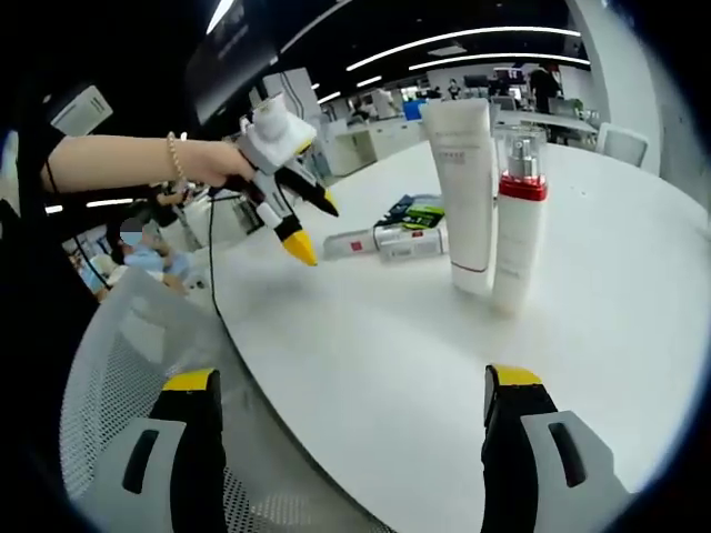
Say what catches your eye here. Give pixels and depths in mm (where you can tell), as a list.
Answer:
- white mesh chair (121, 368)
- tube (461, 190): 173 mm
- red-collared bottle (520, 211): 132 mm

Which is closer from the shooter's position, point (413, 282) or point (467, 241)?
point (467, 241)

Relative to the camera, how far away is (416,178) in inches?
22.43

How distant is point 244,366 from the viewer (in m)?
0.25

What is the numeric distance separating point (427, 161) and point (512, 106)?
146.31 inches

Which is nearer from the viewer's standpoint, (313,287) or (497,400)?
(497,400)

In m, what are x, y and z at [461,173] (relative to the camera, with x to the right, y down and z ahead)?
(0.088, -0.076, 0.164)

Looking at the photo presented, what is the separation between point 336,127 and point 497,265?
3.86 metres

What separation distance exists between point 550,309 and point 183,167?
44.2 centimetres

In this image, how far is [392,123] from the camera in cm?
255.7

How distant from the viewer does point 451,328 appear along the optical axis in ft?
0.68

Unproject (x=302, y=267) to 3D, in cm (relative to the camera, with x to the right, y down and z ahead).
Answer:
(-8.2, -0.2, 38.5)

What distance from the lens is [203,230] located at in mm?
1568

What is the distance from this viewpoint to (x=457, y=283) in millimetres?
241

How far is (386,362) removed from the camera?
20.1 cm

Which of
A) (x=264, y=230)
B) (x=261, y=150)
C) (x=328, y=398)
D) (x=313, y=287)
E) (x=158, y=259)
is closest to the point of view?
(x=328, y=398)

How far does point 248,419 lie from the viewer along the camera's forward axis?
191 millimetres

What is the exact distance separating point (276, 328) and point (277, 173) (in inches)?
8.15
